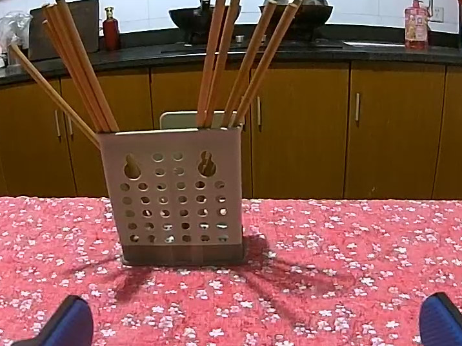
In reality, the perforated utensil holder is 5.0 inches wide.
The distance of the perforated utensil holder at (174, 183) from the chopstick at (31, 70) is about 6.8 inches.
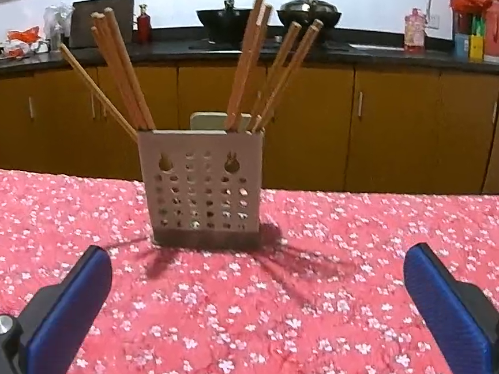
The distance of the perforated utensil holder at (201, 176) from the small container at (415, 23) is about 74.3 inches.
